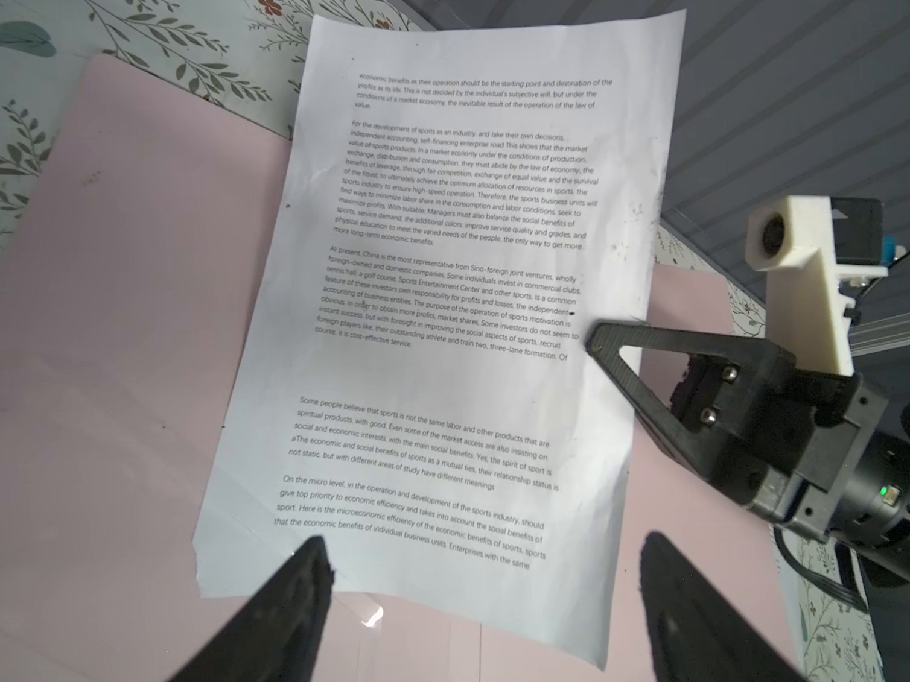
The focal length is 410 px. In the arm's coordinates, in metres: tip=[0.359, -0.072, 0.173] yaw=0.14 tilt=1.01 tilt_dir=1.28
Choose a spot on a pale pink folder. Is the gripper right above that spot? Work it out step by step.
Pale pink folder: pixel (58, 459)
Where the gripper would land: (312, 537)
Offset right in the image: about -0.107 m
Offset up in the image: about 0.030 m
Image right, in the arm's axes = (cos(yaw), sin(yaw)) = (cos(0.14), sin(0.14)) = (0.990, 0.140)
Image up, in the arm's axes = (-sin(yaw), cos(yaw)) = (-0.140, 0.990)
Move = offset right * image right + offset up * image up = -0.107 * (0.990, 0.140) + 0.030 * (-0.140, 0.990) = (-0.110, 0.015) m
New position = tip + move = (0.359, -0.072) + (-0.110, 0.015) = (0.249, -0.057) m
Distance to move = sqrt((-0.110)^2 + 0.015^2) = 0.111 m
Lined up (within 0.02 m)? 0.111 >= 0.02, so no
